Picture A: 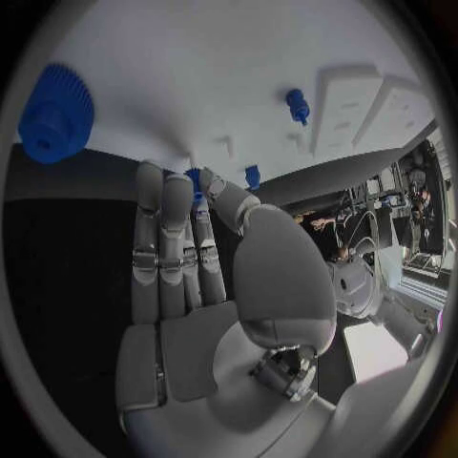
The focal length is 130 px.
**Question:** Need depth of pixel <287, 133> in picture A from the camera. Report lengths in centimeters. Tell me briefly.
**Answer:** I'd say 11.0 centimetres.

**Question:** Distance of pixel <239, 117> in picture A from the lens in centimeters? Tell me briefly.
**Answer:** 8.8 centimetres from the camera.

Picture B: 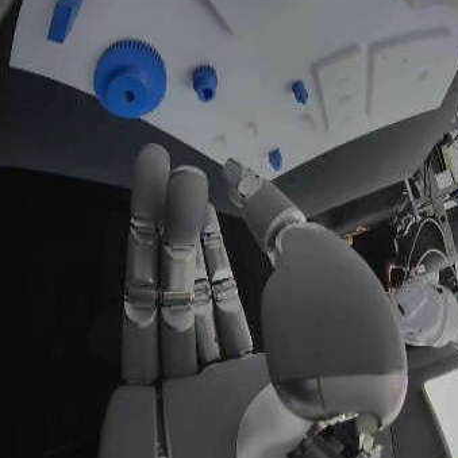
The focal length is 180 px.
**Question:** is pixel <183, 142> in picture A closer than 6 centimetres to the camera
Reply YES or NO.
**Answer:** NO

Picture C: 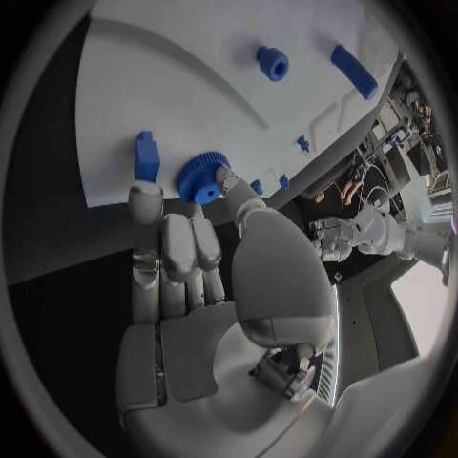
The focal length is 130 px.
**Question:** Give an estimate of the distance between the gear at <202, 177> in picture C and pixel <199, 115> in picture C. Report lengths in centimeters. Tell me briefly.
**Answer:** 5.2 centimetres or so.

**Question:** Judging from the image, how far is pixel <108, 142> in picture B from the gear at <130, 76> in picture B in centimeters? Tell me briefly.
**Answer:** Just about 10.6 centimetres.

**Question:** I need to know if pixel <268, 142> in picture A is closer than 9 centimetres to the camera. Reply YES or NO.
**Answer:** NO

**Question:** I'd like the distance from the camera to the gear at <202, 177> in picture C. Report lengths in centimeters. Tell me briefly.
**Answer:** Estimated at 12.5 centimetres.

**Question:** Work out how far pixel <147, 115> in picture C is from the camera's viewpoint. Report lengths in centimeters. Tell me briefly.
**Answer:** Around 6.1 centimetres.

